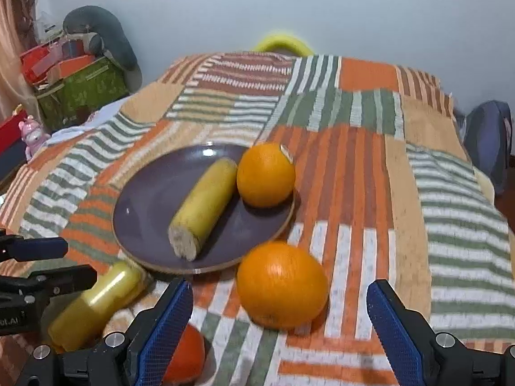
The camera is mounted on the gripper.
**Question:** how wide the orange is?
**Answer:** I'd say 5.7 cm.

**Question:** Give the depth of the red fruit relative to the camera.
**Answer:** About 15.3 cm.

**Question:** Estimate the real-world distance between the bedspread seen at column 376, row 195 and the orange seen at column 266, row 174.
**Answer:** roughly 12.3 cm

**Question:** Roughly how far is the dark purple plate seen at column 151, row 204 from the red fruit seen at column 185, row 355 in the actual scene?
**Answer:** Roughly 18.4 cm.

